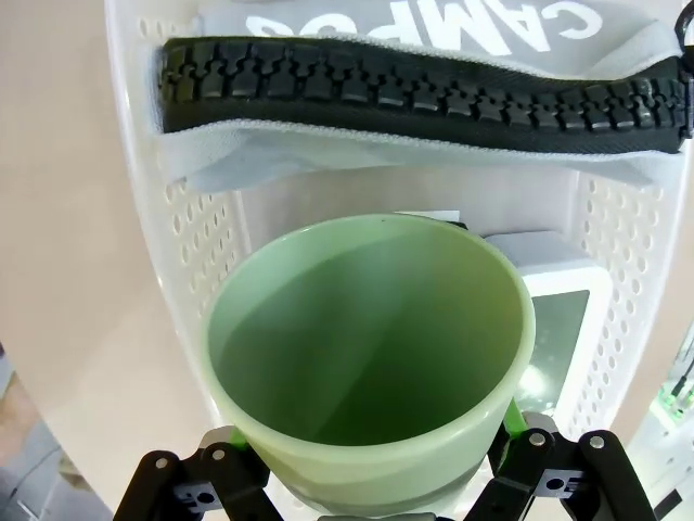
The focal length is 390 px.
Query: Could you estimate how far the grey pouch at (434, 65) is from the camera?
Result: It's about 89 mm away.
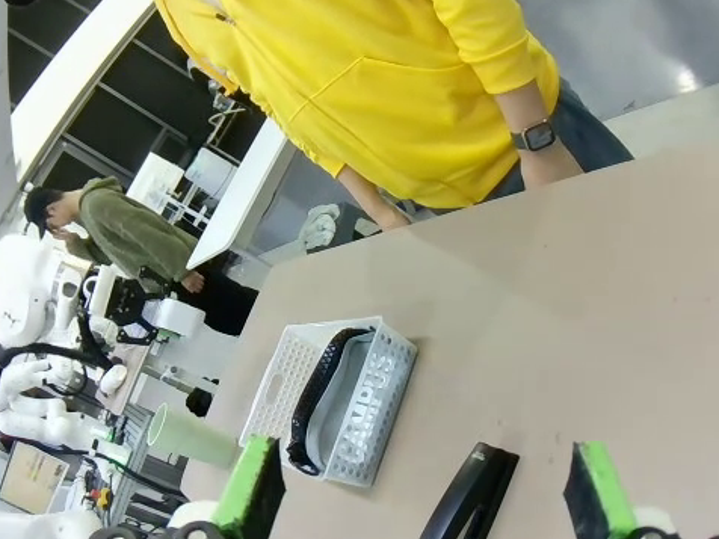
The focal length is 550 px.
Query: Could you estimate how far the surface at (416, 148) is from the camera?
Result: It's about 787 mm away.
